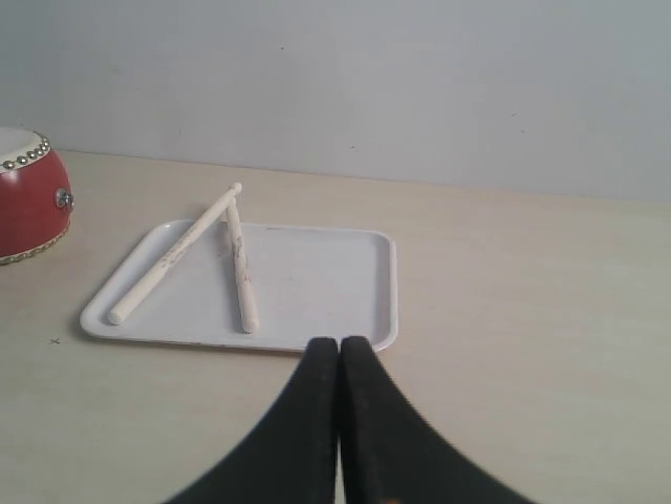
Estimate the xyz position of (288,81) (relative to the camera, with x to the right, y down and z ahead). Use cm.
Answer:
(-5.8, -19.3, 66.0)

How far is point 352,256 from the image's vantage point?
53.1 cm

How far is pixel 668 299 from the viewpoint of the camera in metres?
0.482

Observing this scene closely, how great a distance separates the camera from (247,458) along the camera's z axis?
0.231 ft

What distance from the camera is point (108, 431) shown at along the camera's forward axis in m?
0.344

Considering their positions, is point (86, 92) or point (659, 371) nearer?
point (659, 371)

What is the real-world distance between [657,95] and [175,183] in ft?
1.932

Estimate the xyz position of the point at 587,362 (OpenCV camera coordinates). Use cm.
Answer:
(19.8, 10.1, 40.7)

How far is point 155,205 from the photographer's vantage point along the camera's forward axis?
63.4 cm

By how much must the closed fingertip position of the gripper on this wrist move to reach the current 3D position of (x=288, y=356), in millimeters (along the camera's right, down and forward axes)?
(-37, 63, 286)

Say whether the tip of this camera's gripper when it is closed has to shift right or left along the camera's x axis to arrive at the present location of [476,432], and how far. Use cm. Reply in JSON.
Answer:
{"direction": "right", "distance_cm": 9.3}

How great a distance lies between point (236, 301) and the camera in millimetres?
466

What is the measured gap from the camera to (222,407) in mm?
360

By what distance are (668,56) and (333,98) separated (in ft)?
1.224

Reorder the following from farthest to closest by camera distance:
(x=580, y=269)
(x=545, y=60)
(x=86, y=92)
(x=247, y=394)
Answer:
(x=86, y=92) → (x=545, y=60) → (x=580, y=269) → (x=247, y=394)

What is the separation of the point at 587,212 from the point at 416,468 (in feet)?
2.098

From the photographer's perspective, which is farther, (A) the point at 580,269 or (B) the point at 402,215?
(B) the point at 402,215

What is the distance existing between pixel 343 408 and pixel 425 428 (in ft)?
0.078

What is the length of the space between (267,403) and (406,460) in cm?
31.2

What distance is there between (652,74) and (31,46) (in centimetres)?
77.5

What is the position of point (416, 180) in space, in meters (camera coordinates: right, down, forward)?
(0.112, -0.071, 0.698)

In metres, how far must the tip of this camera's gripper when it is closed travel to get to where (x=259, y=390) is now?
0.272

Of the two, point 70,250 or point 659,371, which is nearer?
point 659,371

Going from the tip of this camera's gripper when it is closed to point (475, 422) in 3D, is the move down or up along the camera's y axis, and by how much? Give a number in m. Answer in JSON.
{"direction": "down", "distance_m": 0.095}

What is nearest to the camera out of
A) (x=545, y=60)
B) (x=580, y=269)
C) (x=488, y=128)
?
(x=580, y=269)

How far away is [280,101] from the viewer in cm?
67.6

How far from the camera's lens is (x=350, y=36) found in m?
0.614
